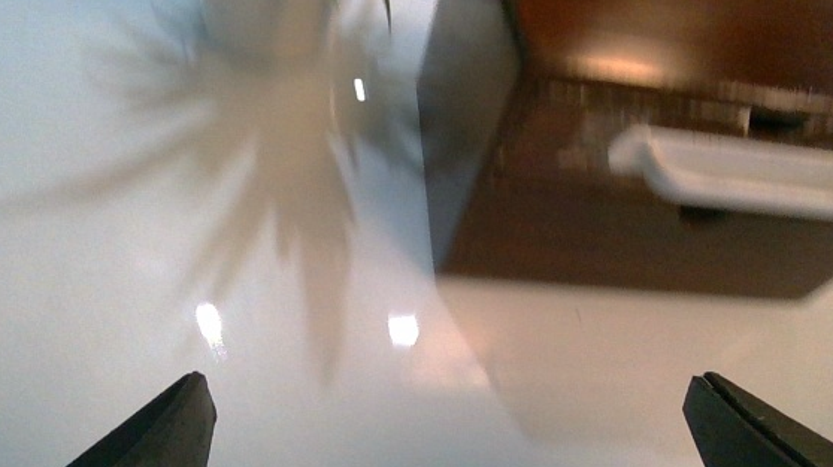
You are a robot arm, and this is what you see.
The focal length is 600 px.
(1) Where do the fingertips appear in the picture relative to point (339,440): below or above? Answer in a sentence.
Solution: The fingertips appear above point (339,440) in the picture.
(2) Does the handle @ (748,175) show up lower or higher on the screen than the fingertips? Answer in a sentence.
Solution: In the picture, the handle @ (748,175) appears higher than the fingertips.
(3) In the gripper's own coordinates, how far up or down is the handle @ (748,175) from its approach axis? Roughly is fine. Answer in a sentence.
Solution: For the arm to point straight at the handle @ (748,175), its up/down shift in the gripper's own frame is 7 cm down.
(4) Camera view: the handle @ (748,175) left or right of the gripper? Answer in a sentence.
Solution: To center on the handle @ (748,175), the arm must translate right.
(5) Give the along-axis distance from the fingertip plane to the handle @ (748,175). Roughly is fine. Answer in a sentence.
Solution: The gripper's remaining advance to be level with the handle @ (748,175) is 27 cm.
